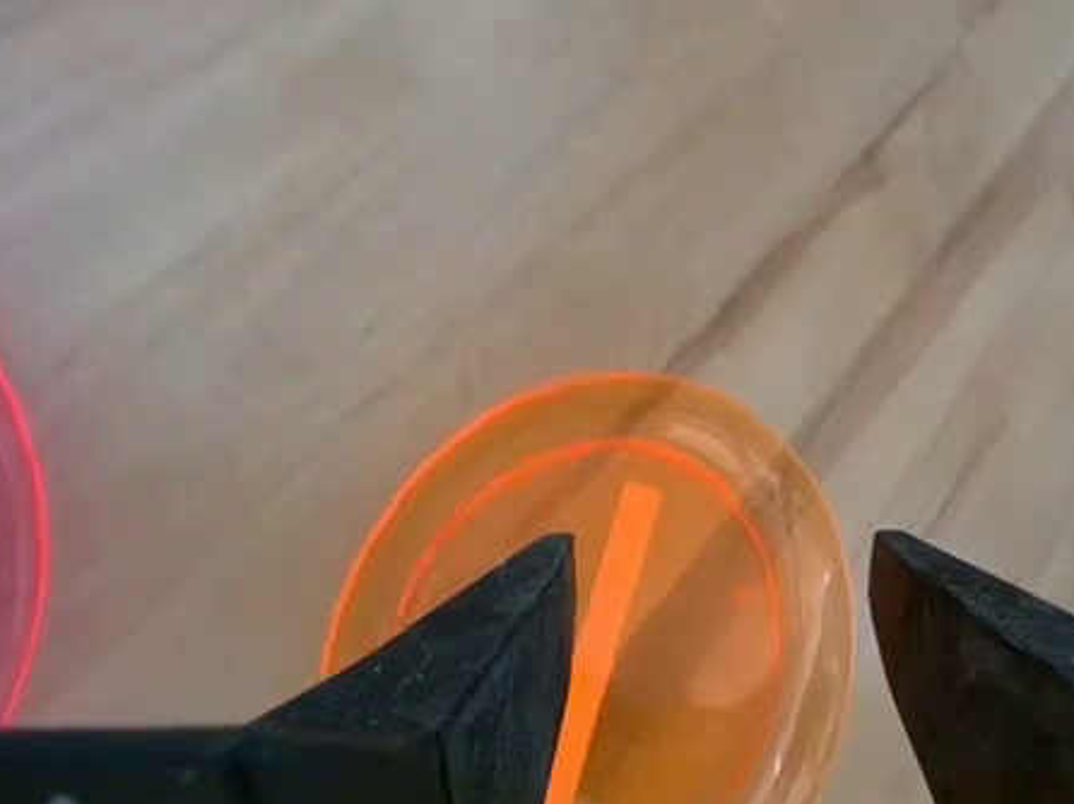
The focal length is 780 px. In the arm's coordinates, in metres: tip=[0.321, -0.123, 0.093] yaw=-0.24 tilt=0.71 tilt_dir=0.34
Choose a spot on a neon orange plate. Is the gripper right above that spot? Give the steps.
Neon orange plate: pixel (617, 458)
Spot straight below the gripper: (465, 526)
Offset right in the image ≈ 0.042 m
Offset up in the image ≈ 0.017 m
Image right, in the arm's axes = (cos(yaw), sin(yaw)) = (cos(-0.24), sin(-0.24)) = (0.971, -0.238)
Image up, in the arm's axes = (-sin(yaw), cos(yaw)) = (0.238, 0.971)
Move = offset right × image right + offset up × image up = 0.042 × (0.971, -0.238) + 0.017 × (0.238, 0.971) = (0.045, 0.007) m
Goal = tip + move = (0.321, -0.123) + (0.045, 0.007) = (0.366, -0.116) m
Length of the move = √(0.045² + 0.007²) = 0.046 m
Lined up (within 0.02 m)? 0.046 ≥ 0.02, so no
